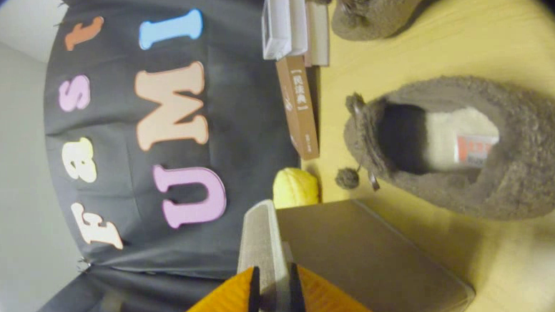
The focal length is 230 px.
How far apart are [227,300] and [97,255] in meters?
1.509

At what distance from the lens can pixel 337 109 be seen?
0.428 metres

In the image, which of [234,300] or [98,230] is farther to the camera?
[98,230]

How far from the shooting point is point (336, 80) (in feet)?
1.344

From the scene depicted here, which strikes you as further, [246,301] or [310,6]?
[310,6]

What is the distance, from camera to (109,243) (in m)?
0.971

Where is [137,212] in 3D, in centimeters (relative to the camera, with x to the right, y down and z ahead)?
(-67.5, 29.2, 95.5)

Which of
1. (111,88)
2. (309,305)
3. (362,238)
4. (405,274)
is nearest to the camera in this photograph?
(309,305)

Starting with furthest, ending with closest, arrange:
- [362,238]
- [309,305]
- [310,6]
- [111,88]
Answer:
1. [111,88]
2. [310,6]
3. [362,238]
4. [309,305]

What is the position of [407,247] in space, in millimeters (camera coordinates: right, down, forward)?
(127, 98, 186)

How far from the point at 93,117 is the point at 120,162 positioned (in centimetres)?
30.4

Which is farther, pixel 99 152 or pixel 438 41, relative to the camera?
pixel 99 152

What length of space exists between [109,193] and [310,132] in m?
1.013

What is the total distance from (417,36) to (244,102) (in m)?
0.794

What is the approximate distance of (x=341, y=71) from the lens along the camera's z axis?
1.252 feet

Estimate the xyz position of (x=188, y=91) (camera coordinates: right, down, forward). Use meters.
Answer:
(-0.360, -0.308, 0.882)

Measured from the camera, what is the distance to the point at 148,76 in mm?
850

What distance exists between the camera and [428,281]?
127mm

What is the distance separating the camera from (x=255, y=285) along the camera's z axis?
107 mm

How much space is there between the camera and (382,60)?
0.806ft

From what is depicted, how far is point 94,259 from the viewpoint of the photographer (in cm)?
98.1

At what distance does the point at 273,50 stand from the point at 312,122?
0.238m

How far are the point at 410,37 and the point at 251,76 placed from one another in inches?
30.70
